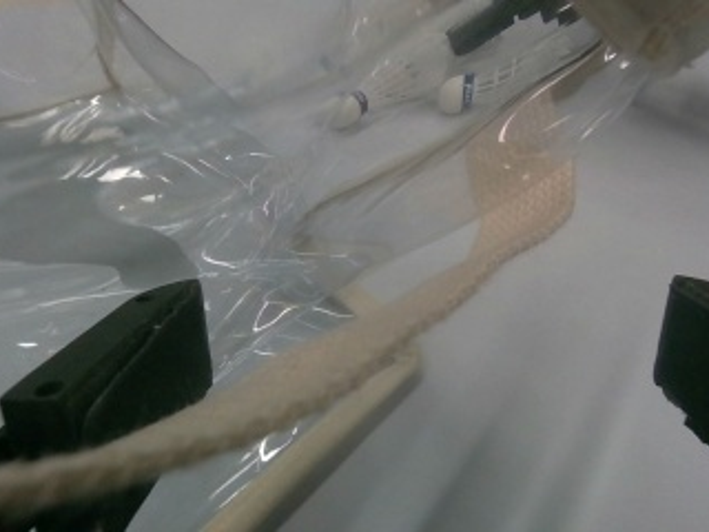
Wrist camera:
Depth reading at the spot at (488, 65) (m)?
=> It's about 0.293 m away.
Which object has the greater depth, the spot at (278, 202) or the spot at (419, 76)?
=> My answer is the spot at (419, 76).
I'd like the distance from the camera to the spot at (38, 307). Use m.
=> Somewhere near 0.189 m.
Tell me how far into the scene the spot at (65, 298) sits, measured from the camera. Use m.
=> Around 0.192 m.
How far off is the spot at (7, 320) from whoever took this picture (m)?
=> Approximately 0.184 m.
Give me the depth of the spot at (391, 435). Use m.
=> The depth is 0.163 m.
If I drew a straight line from the spot at (65, 298) to the spot at (38, 307), how long would it be (m)?
=> It's about 0.009 m.
Checking: how far is the spot at (488, 65) from the spot at (7, 320) (m)?
=> Close to 0.278 m.
